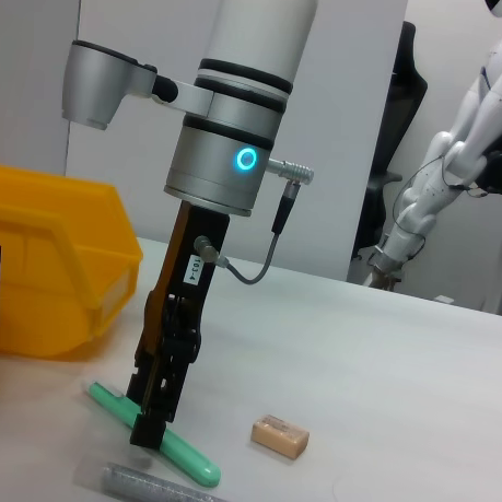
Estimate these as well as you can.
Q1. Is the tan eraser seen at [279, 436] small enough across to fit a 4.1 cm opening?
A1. yes

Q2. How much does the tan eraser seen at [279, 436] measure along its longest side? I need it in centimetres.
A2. 3.6 cm.

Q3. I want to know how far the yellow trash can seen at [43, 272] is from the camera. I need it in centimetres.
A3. 48.9 cm or so.

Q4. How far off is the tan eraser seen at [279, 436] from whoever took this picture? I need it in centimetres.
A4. That's 43.4 cm.

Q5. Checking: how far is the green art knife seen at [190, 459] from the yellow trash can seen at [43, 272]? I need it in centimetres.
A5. 17.4 cm or so.

